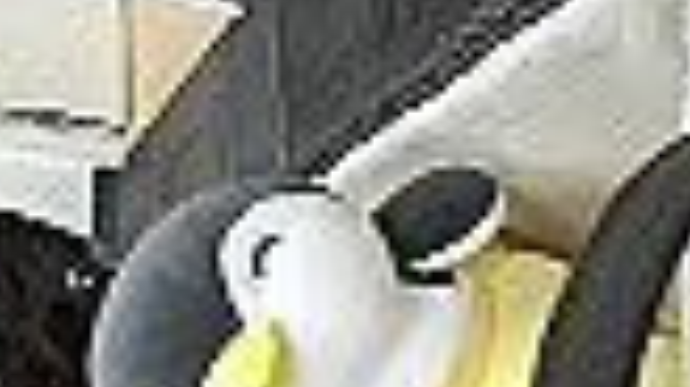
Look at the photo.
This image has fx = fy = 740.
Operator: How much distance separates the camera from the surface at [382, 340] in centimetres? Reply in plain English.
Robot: The depth of the surface at [382, 340] is 24.0 cm.
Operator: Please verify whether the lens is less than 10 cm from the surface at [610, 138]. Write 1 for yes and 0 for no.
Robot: 0
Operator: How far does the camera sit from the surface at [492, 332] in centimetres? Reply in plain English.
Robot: The surface at [492, 332] sits 24.4 cm from the camera.
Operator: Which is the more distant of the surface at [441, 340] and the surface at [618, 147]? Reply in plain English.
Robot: Comparing the surface at [441, 340] with the surface at [618, 147], the object at greater depth is the surface at [618, 147].
